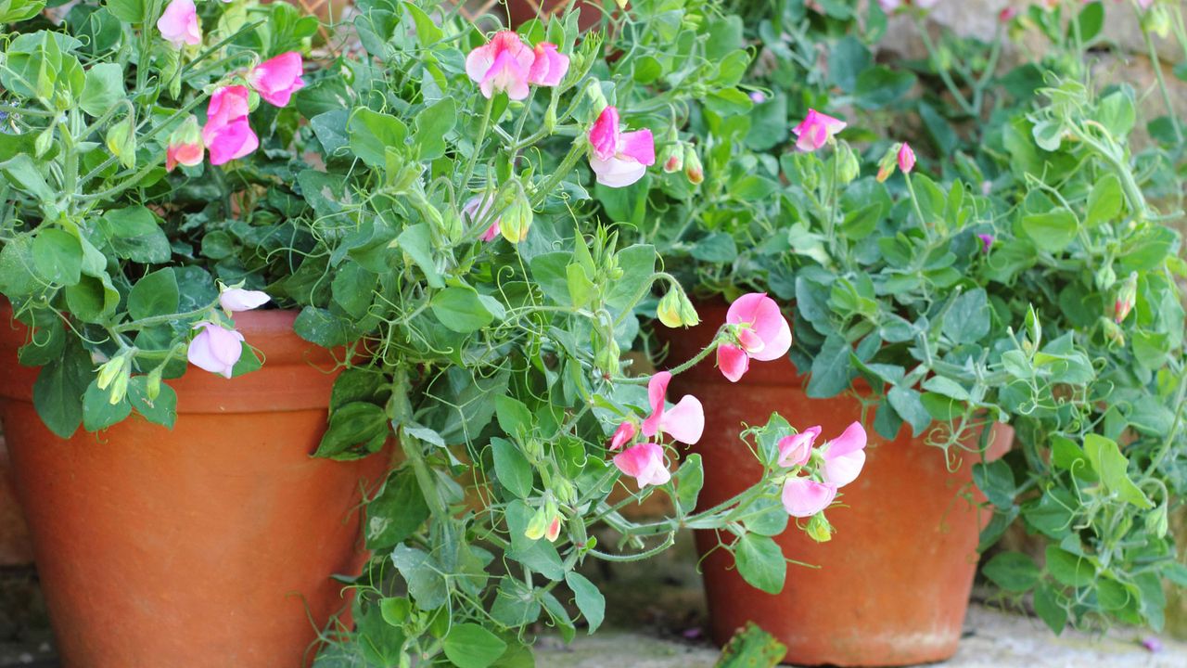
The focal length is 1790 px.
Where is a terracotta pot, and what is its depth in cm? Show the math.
Position in the image: (872, 542)
Edge pixels: (669, 335), (950, 656)
Size in the image = sqrt((950 - 669)**2 + (656 - 335)**2) = 427 px
Actual size ~ 24.4 cm
Depth = focal length * actual size / size in the image = 1790 * 24.4 / 427 = 102.3 cm
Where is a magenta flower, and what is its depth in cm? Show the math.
Position in the image: (753, 334)
Edge pixels: (728, 377), (772, 300)
Size in the image = sqrt((772 - 728)**2 + (377 - 300)**2) = 89 px
Actual size ~ 3.8 cm
Depth = focal length * actual size / size in the image = 1790 * 3.8 / 89 = 76.4 cm
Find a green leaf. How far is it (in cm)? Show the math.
Position in the image: (1114, 469)
Edge pixels: (1088, 434), (1143, 507)
Size in the image = sqrt((1143 - 1088)**2 + (507 - 434)**2) = 91 px
Actual size ~ 4.7 cm
Depth = focal length * actual size / size in the image = 1790 * 4.7 / 91 = 92.5 cm
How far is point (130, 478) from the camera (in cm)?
86.2
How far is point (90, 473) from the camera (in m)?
0.868
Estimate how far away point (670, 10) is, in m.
0.922
